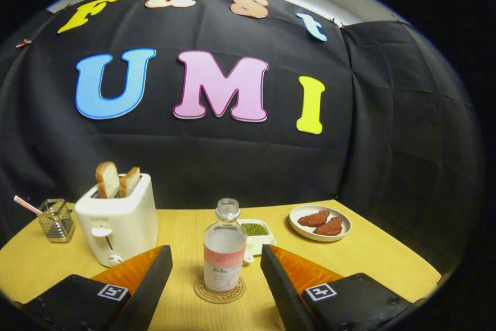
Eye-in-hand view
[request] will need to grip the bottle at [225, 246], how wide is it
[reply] About 2.1 in
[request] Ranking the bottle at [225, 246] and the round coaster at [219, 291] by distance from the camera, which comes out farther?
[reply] The round coaster
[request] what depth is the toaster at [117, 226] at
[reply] About 9.9 in
